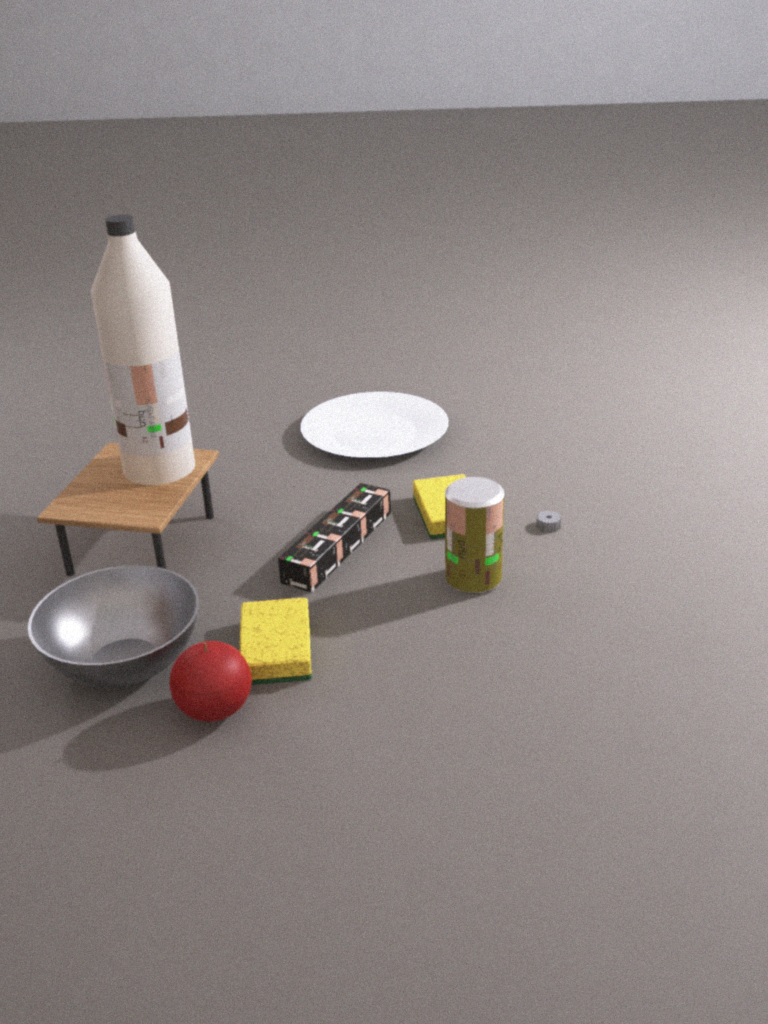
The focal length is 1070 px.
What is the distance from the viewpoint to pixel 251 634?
3.722 ft

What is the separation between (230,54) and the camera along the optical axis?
3694mm

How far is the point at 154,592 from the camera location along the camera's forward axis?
1187 millimetres

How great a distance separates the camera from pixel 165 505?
125.1cm

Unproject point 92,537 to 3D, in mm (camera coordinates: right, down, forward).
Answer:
(-373, 33, 1367)

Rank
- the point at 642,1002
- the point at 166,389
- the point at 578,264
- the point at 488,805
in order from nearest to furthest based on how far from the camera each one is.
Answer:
the point at 642,1002 < the point at 488,805 < the point at 166,389 < the point at 578,264

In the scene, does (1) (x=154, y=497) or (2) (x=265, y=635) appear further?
(1) (x=154, y=497)

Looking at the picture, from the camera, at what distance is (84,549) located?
1.34 m

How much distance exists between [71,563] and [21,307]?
1.02 m

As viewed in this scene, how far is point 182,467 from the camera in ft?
4.27

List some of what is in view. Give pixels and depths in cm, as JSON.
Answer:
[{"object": "gear", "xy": [548, 521], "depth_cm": 133.5}, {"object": "can", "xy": [474, 534], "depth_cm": 118.5}]

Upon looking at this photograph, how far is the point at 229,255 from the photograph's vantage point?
2377mm

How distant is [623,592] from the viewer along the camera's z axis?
1224mm

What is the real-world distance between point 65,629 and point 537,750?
0.52 metres

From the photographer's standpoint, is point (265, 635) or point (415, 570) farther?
point (415, 570)

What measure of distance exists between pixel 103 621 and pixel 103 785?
23.8 centimetres

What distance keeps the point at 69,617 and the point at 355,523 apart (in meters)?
0.35

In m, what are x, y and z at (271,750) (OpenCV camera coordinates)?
(-0.107, 0.228, 1.022)
